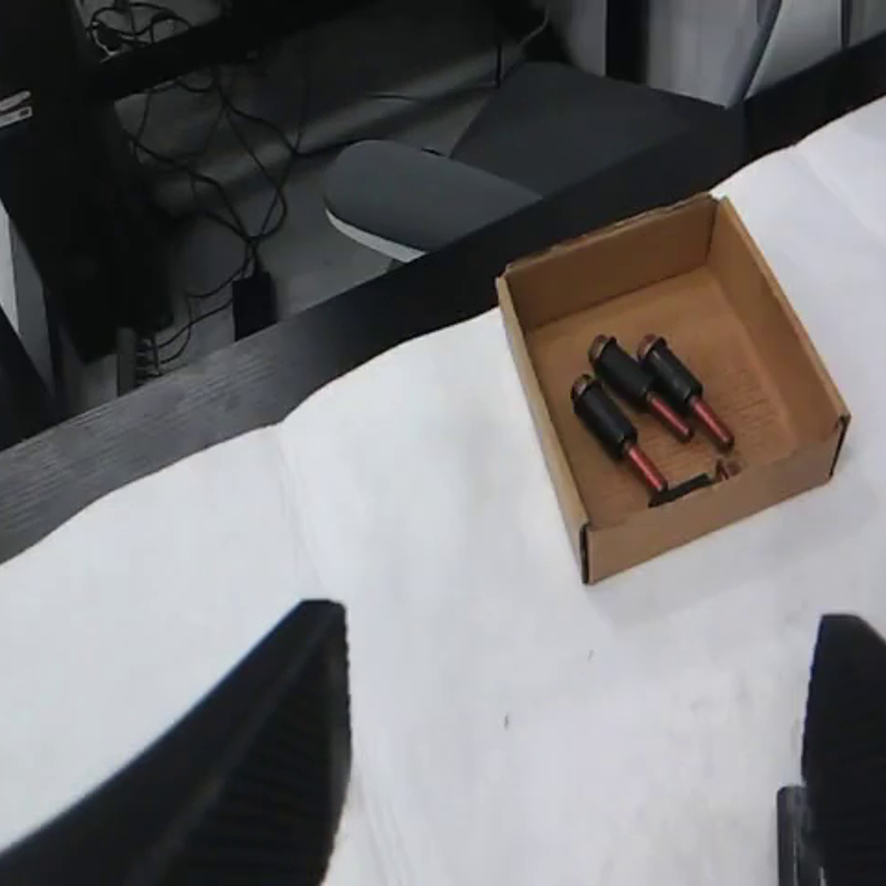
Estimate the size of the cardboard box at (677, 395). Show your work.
Real span ≈ 17.1 cm
Edges: (613, 227), (726, 523)
Apparent span = √((726 - 613)² + (523 - 227)²) = 317 px
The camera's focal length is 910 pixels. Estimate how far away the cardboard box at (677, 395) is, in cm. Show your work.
Distance from the camera = focal length · real span / apparent span = 910 · 17.1 / 317 = 49.1 cm
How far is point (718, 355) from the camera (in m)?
0.495
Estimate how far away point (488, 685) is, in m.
0.412
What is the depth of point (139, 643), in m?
0.436
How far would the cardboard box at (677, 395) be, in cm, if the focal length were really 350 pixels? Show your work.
Distance from the camera = focal length · real span / apparent span = 350 · 17.1 / 317 = 18.9 cm
